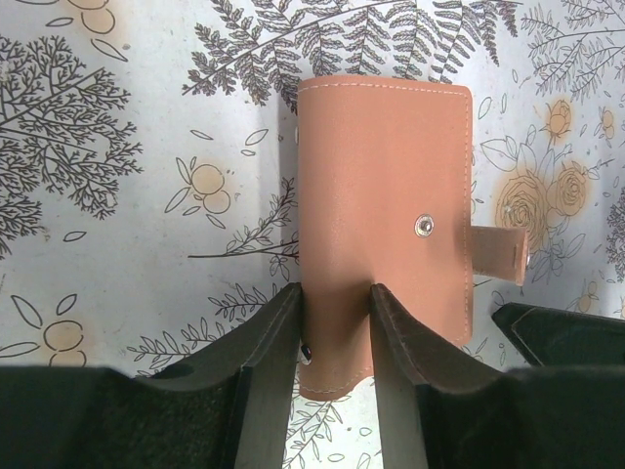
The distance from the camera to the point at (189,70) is 133 millimetres.
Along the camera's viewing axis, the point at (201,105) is 135 millimetres out.
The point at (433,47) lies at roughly 172 millimetres from the camera.
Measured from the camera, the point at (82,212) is 124 millimetres away.
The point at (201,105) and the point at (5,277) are 73 millimetres apart.
